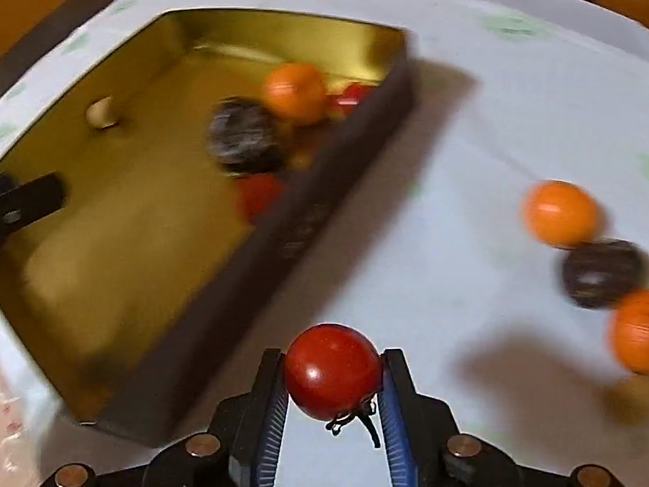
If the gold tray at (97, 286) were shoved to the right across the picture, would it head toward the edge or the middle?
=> the middle
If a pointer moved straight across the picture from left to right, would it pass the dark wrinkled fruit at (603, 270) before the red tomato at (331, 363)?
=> no
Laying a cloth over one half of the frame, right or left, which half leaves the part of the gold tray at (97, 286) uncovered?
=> right
